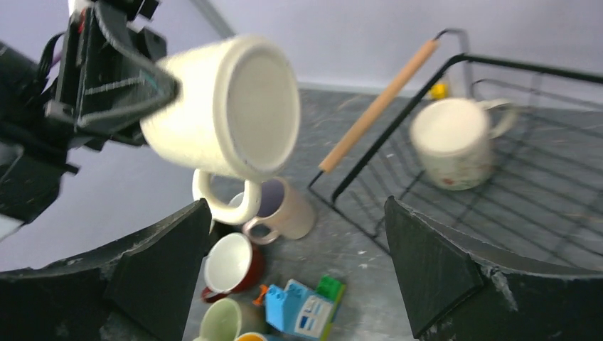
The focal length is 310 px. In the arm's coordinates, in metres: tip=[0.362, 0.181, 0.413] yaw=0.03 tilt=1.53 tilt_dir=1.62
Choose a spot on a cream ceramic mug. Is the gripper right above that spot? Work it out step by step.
Cream ceramic mug: pixel (453, 131)
Where the gripper would land: (433, 331)
Offset right in the image: about 0.105 m
Offset up in the image: about 0.220 m
Image right, in the arm's axes = (cos(yaw), sin(yaw)) = (cos(0.03), sin(0.03)) = (1.000, 0.030)
Image up, in the arm's axes = (-sin(yaw), cos(yaw)) = (-0.030, 1.000)
Move = offset right * image right + offset up * image up = 0.105 * (1.000, 0.030) + 0.220 * (-0.030, 1.000) = (0.098, 0.223) m
Goal = tip + move = (0.362, 0.181) + (0.098, 0.223) = (0.460, 0.404) m
Length of the move = sqrt(0.098^2 + 0.223^2) = 0.244 m
Lined up (within 0.02 m)? 0.244 >= 0.02, so no
